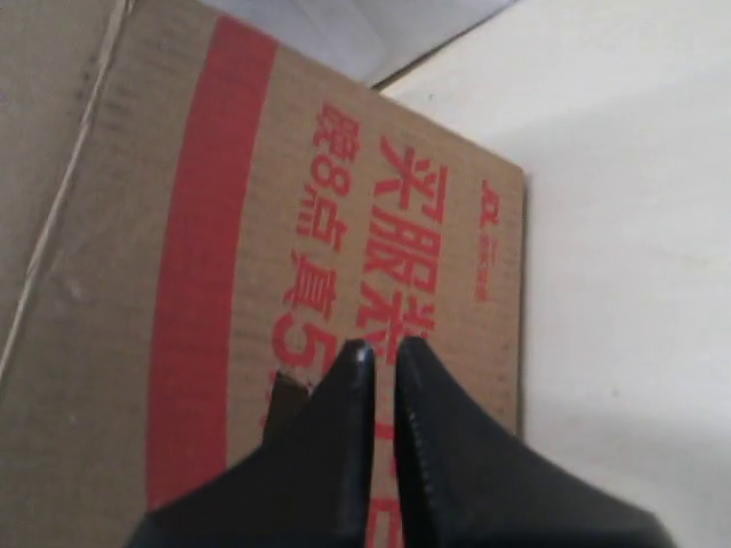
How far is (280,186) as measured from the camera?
0.179m

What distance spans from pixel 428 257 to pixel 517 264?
0.048 meters

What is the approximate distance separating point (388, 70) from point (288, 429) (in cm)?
35.3

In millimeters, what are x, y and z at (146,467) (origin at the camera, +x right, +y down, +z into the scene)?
(-55, 54, 143)

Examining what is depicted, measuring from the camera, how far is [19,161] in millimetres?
134

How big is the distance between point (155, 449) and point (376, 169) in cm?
11.6

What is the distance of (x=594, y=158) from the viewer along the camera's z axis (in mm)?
235

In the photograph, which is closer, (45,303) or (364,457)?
(364,457)

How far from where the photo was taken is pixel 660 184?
8.21 inches

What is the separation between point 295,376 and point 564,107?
0.174 m

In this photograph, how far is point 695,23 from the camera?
0.713 ft

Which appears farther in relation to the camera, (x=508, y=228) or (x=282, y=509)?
(x=508, y=228)

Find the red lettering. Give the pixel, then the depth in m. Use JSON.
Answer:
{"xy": [388, 240], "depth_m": 0.203}

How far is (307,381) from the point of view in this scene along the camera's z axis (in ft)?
0.571

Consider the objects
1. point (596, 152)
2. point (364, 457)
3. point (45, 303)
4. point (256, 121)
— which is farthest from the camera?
point (596, 152)

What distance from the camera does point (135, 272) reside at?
0.147 m

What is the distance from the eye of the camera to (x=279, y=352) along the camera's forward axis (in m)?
0.170

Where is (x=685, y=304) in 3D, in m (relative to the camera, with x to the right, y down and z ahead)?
(0.107, 0.017, 0.189)
